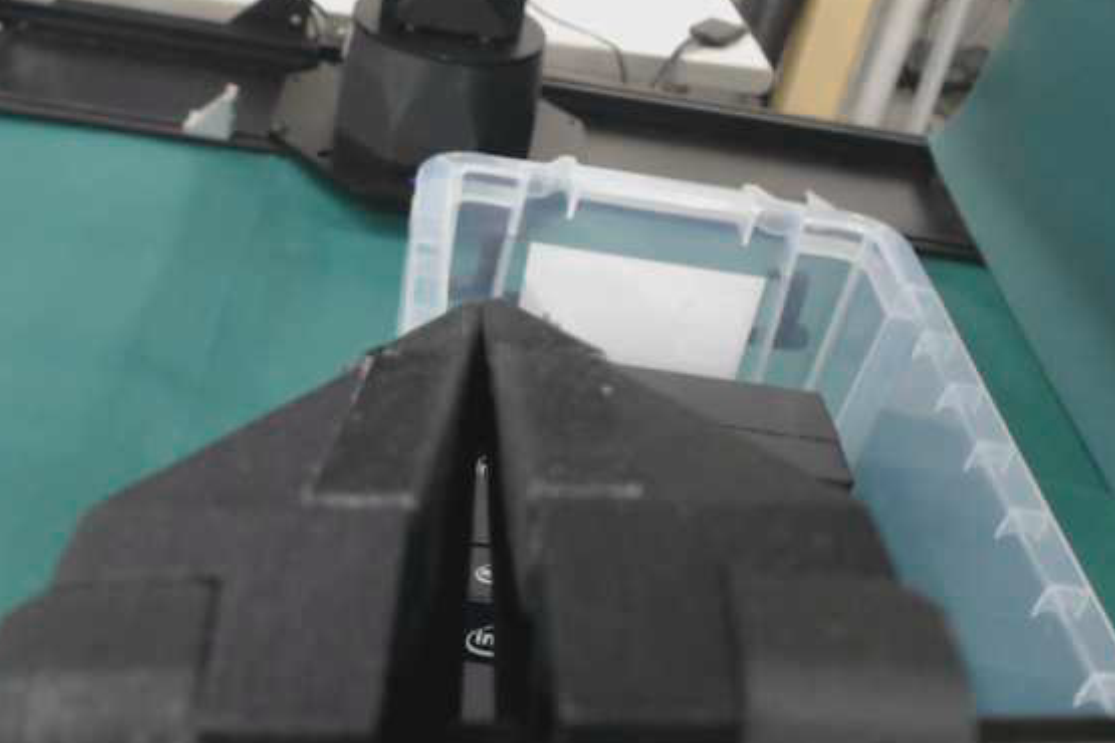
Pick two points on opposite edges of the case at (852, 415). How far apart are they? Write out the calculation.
Actual size ≈ 26.3 cm
Endpoints: (455, 155), (1079, 565)
Size in pixels = √((1079 - 455)² + (565 - 155)²) = 747 px
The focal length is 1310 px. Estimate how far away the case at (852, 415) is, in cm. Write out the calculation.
Distance from the camera = focal length × actual size / size in pixels = 1310 × 26.3 / 747 = 46.1 cm
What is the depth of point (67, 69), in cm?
84.9
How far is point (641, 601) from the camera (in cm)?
8.0
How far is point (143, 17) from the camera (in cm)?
87.4
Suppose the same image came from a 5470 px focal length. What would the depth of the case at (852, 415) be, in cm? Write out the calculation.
Distance from the camera = focal length × actual size / size in pixels = 5470 × 26.3 / 747 = 192.6 cm
